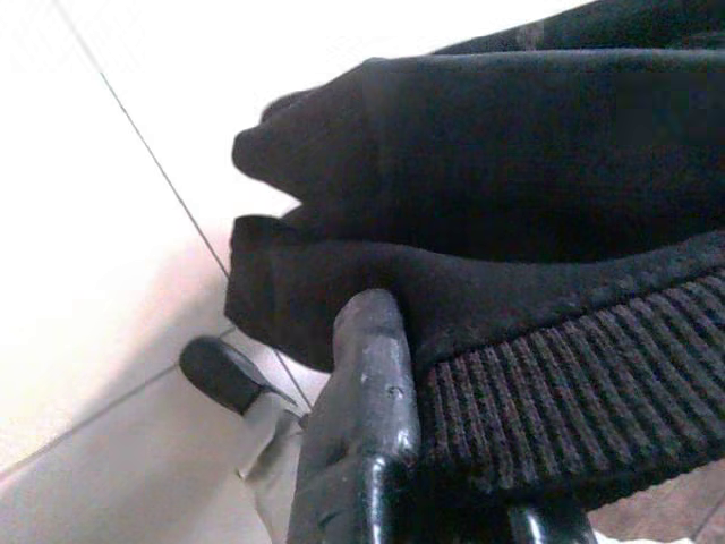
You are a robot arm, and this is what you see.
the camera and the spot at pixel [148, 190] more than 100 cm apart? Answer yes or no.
no
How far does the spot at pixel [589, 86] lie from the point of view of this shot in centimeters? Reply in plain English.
Maybe 9.2 cm.
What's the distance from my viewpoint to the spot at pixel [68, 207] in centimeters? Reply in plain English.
Its depth is about 56.4 cm.
